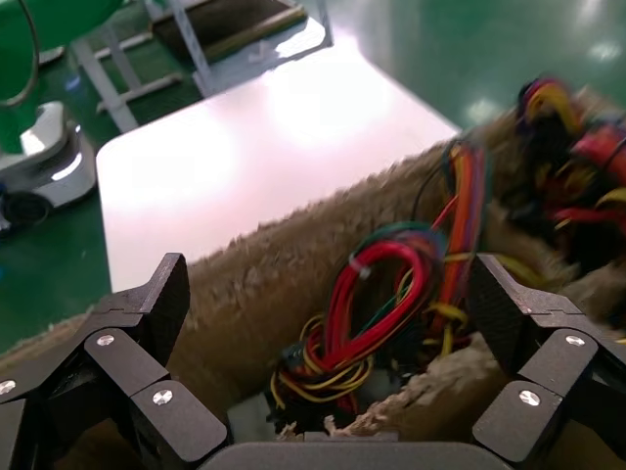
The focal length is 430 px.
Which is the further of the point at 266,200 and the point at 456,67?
the point at 456,67

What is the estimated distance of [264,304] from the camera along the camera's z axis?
252 millimetres

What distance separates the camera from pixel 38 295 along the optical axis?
1.554 meters

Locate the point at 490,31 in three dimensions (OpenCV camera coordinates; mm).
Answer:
(916, -1049, 2230)

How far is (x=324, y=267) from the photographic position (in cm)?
25.3

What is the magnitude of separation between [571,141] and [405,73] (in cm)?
208.7

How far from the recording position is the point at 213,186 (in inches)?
28.34

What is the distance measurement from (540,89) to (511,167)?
50 mm

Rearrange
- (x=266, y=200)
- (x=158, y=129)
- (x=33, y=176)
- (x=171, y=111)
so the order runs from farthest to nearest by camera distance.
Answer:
(x=171, y=111), (x=33, y=176), (x=158, y=129), (x=266, y=200)

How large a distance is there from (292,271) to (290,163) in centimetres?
48.6

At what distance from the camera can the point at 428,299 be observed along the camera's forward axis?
0.228 metres

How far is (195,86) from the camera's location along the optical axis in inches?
90.21

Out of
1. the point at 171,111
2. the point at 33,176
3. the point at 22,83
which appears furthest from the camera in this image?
the point at 171,111

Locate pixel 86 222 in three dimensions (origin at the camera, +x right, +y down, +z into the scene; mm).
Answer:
(-952, -51, 1757)

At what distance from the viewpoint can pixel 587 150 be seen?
0.640 ft

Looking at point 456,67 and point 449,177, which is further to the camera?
point 456,67

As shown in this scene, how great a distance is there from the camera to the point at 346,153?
0.696 metres

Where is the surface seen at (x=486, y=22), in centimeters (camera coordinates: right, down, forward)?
(92.6, -113.6, 230.4)

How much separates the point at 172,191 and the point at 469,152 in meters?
0.604

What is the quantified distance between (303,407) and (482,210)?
6.36 inches

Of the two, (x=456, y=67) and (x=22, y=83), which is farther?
(x=456, y=67)

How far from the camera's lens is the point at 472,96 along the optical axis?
6.310 ft

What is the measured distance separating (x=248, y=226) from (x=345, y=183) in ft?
0.525
